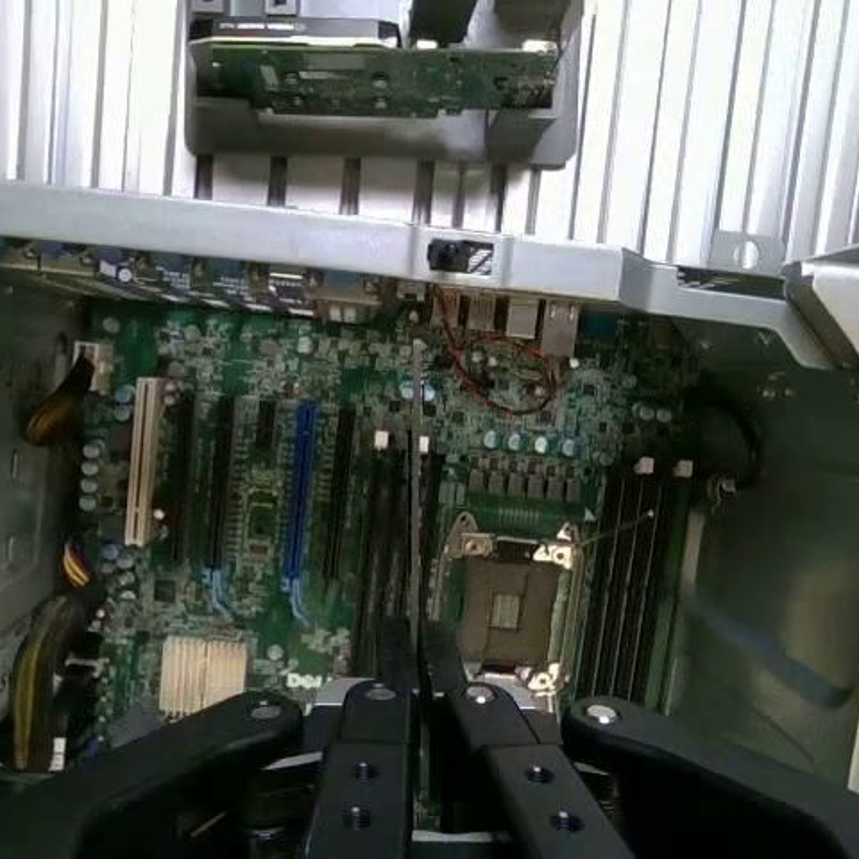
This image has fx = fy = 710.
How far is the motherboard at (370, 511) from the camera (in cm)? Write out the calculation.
Real size ≈ 29.8 cm
Endpoints: (79, 520), (645, 504)
Size in pixels = sqrt((645 - 79)^2 + (520 - 504)^2) = 566 px
Depth = focal length * real size / size in pixels = 710 * 29.8 / 566 = 37.4 cm
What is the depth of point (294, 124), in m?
0.368
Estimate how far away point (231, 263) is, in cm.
24.0
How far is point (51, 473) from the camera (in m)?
0.352
